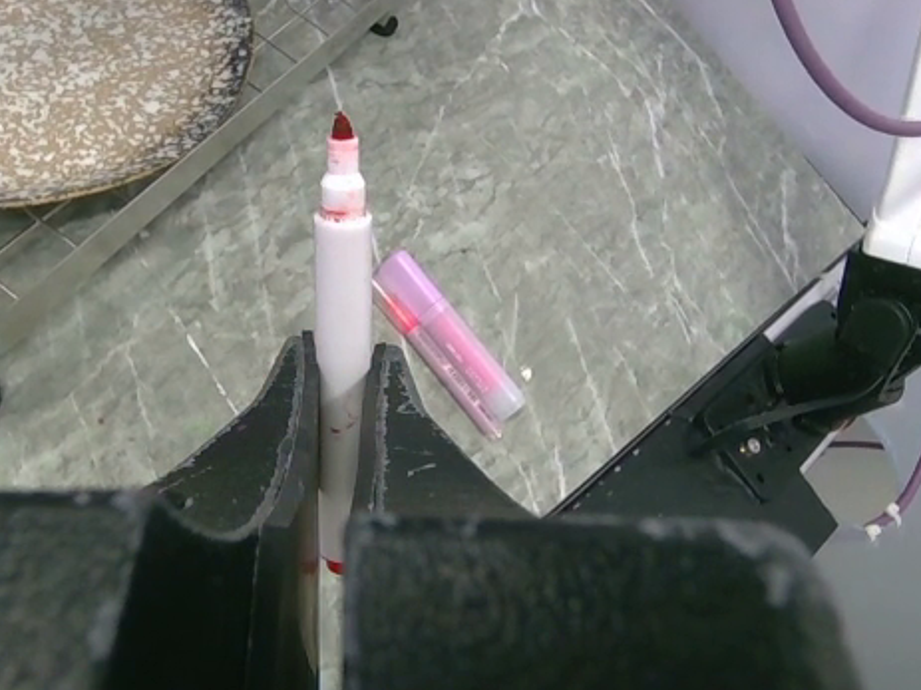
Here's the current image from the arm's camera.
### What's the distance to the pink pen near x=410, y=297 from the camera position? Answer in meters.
0.465 meters

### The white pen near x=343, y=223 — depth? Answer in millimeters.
116 millimeters

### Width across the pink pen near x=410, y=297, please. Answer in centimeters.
3.3 centimeters

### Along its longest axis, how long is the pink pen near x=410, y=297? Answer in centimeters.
11.7 centimeters

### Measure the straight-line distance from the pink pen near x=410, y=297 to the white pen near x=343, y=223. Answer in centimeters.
35.0 centimeters

